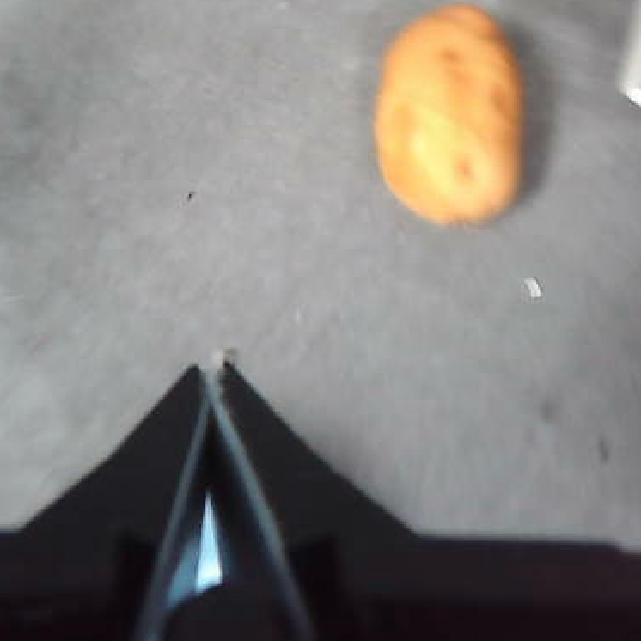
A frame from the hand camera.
Please say if the potato is on the left or right of the tool. Answer: right
Tell me whether the jaws would still fall short of the potato once pushed 5 inches along their axis. True or false? Answer: true
